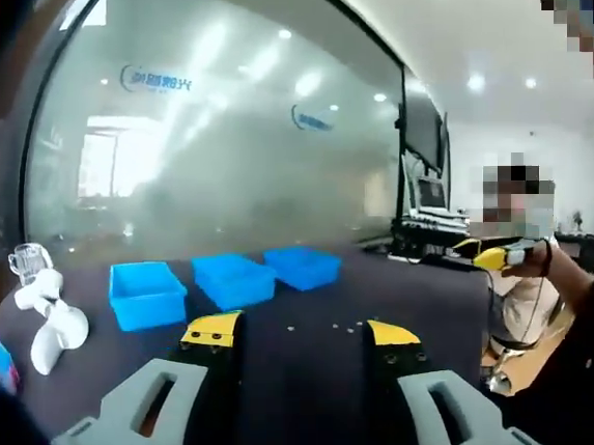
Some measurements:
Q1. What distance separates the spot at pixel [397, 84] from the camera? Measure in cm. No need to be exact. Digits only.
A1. 144

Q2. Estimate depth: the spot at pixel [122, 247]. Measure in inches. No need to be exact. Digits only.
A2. 18

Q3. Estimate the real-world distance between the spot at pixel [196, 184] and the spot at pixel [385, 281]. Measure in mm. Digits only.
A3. 585

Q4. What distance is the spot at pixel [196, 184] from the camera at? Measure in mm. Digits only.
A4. 599

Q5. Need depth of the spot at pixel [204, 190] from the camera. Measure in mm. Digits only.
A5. 620

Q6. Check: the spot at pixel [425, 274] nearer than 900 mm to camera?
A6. Yes

